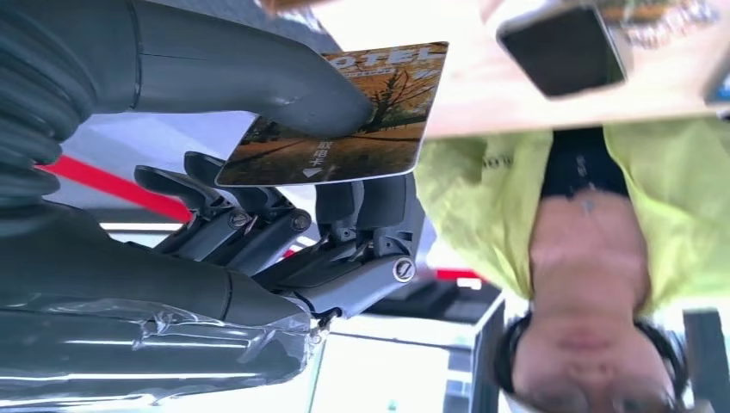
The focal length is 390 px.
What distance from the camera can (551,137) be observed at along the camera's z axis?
0.61 m

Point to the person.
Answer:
[594, 224]

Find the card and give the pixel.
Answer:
(392, 141)
